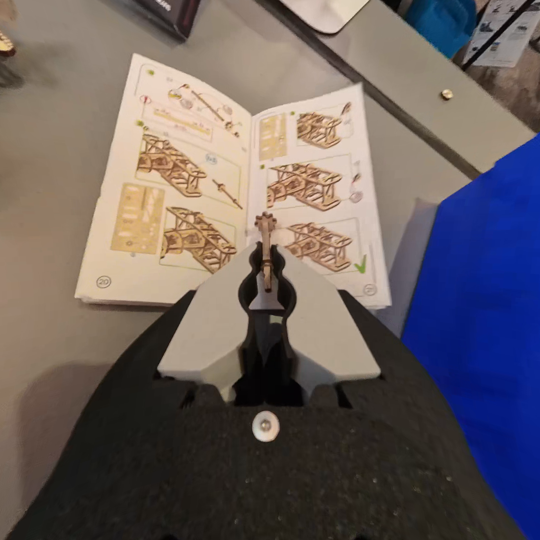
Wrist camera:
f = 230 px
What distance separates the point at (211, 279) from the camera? 10.1 cm
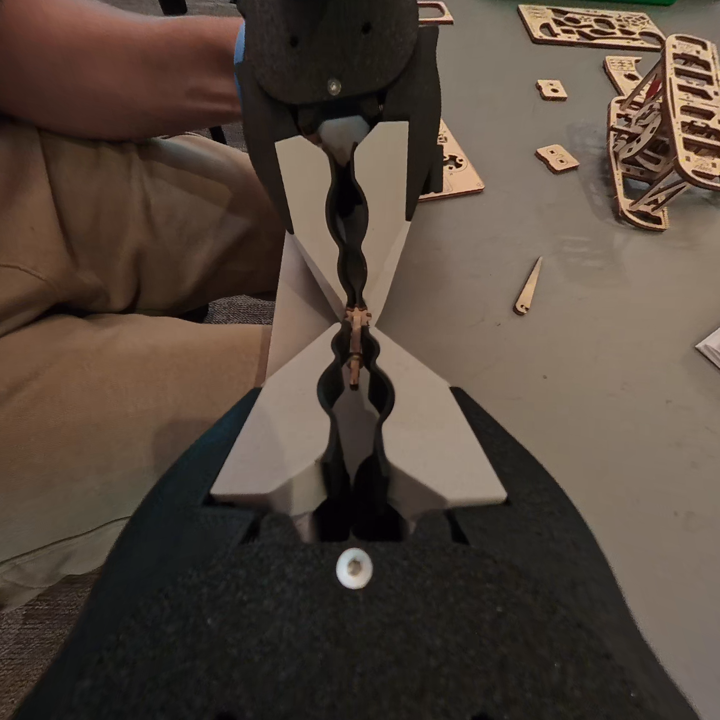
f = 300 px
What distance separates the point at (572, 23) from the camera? 36.7 cm
